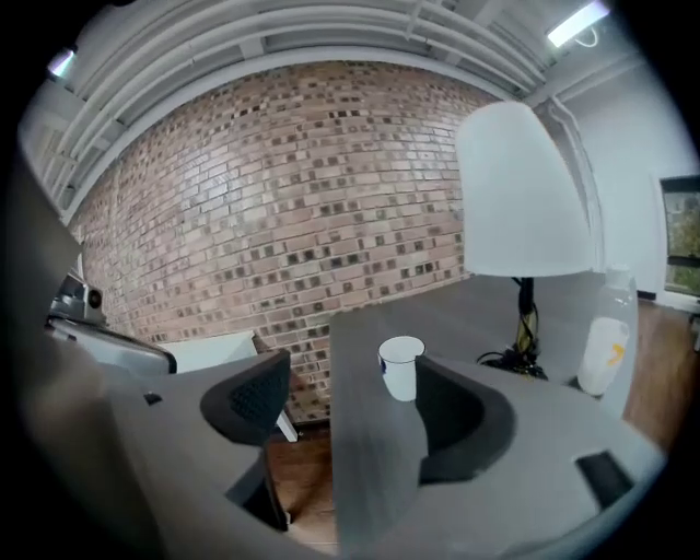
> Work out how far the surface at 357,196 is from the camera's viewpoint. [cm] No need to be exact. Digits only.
72
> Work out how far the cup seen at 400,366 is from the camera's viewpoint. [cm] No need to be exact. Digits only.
21
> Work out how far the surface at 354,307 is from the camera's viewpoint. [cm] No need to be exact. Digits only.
76
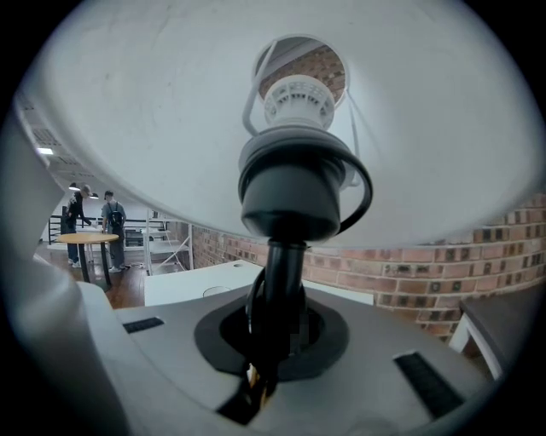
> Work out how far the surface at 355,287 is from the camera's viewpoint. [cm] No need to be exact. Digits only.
42
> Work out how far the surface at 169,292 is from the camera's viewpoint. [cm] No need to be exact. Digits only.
36
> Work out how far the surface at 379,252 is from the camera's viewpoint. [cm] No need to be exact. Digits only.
38
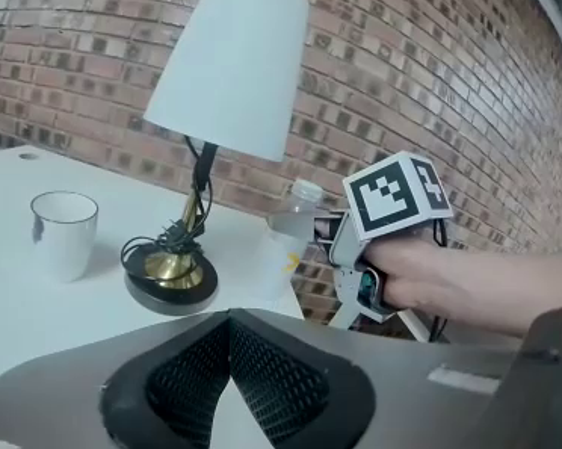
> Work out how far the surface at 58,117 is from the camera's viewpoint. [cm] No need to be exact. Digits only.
40
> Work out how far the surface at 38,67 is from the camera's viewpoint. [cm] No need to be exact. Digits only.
32
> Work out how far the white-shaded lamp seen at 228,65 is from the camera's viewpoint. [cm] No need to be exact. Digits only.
15
